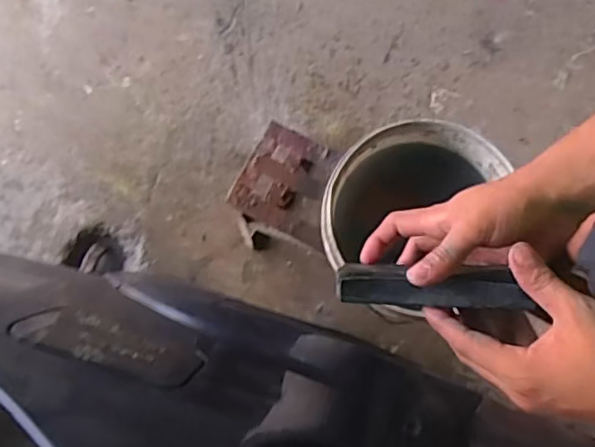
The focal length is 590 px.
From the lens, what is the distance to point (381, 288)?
434 mm

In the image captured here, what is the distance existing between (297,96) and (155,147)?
0.50m

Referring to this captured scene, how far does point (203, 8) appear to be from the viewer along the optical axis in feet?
6.70

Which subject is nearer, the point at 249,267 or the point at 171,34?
the point at 249,267

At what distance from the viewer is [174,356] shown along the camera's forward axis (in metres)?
0.74

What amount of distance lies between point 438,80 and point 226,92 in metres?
0.70

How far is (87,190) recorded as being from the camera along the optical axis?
6.429 ft

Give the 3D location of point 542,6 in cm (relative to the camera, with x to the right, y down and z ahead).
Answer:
(82.1, -72.8, 199.1)

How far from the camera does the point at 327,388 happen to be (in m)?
0.81

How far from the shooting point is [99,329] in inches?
29.24

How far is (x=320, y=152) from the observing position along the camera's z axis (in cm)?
123.8

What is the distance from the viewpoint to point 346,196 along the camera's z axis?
0.96 meters

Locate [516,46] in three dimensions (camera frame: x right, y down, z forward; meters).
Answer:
(0.727, -0.588, 1.973)

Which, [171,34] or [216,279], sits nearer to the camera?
[216,279]

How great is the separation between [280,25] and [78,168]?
0.83 metres

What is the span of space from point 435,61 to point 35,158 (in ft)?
4.52

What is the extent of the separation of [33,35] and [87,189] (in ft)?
1.94

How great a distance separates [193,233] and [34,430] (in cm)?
140.2

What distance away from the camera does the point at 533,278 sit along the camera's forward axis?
394 mm

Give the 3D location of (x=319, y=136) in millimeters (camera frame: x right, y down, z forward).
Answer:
(71, -283, 1922)
